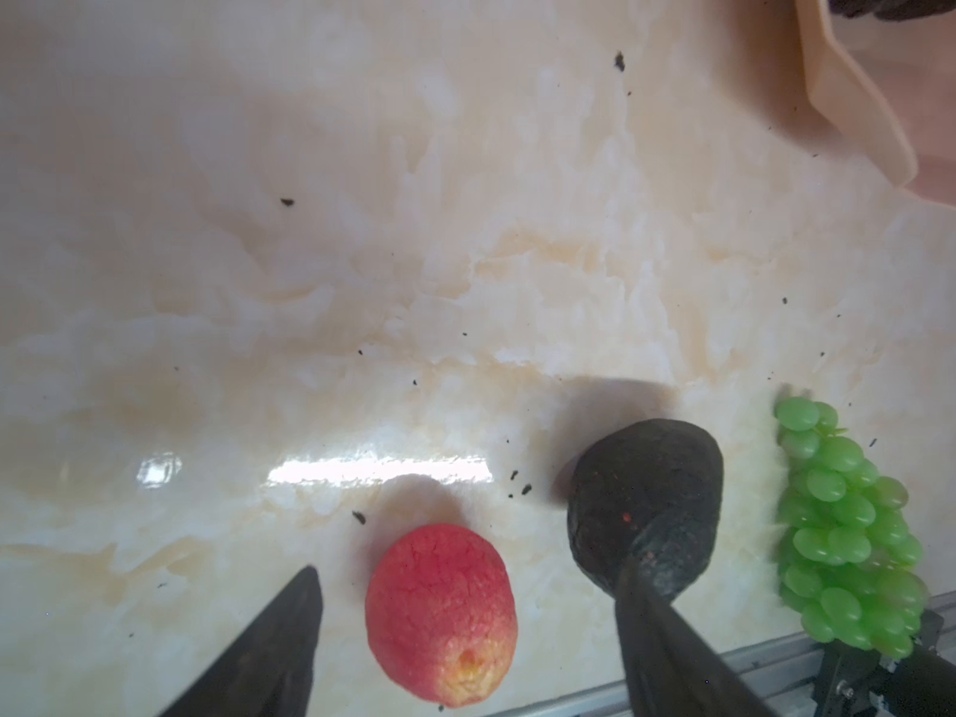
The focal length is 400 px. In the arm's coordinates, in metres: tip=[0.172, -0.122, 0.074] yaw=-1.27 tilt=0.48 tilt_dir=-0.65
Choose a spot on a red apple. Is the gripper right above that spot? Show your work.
Red apple: pixel (441, 605)
Going straight down, the gripper lands at: (390, 466)
Offset right in the image ≈ 0.006 m
Offset up in the image ≈ -0.029 m
Image right, in the arm's axes = (cos(yaw), sin(yaw)) = (cos(-1.27), sin(-1.27)) = (0.296, -0.955)
Image up, in the arm's axes = (-sin(yaw), cos(yaw)) = (0.955, 0.296)
Move = offset right × image right + offset up × image up = 0.006 × (0.296, -0.955) + (-0.029) × (0.955, 0.296) = (-0.026, -0.014) m
New position = tip + move = (0.172, -0.122) + (-0.026, -0.014) = (0.146, -0.136) m
Distance to move = √((-0.026)² + (-0.014)²) = 0.030 m
Lined up (within 0.02 m)? 0.030 ≥ 0.02, so no
